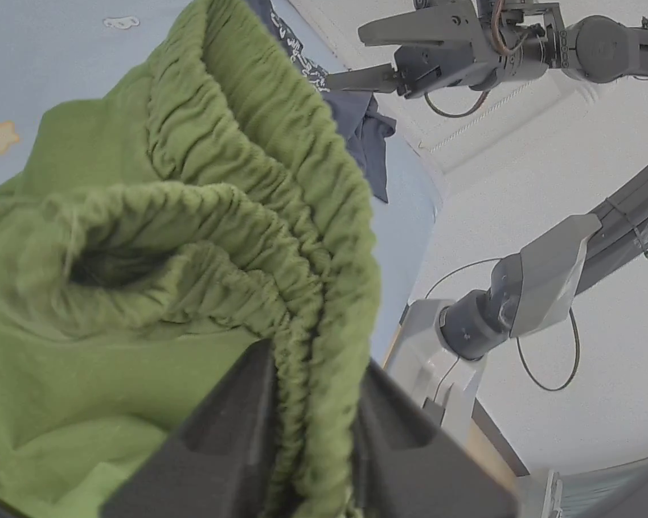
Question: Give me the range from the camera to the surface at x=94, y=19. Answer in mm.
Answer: The camera is 229 mm from the surface at x=94, y=19.

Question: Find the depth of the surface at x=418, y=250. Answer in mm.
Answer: 528 mm, roughly.

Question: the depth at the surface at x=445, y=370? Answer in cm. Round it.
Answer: Maybe 39 cm.

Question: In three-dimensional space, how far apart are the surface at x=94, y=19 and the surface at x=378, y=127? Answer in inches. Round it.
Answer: approx 21 in

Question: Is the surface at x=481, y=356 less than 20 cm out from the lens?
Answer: No

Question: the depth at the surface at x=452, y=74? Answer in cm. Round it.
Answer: Depth: 19 cm.

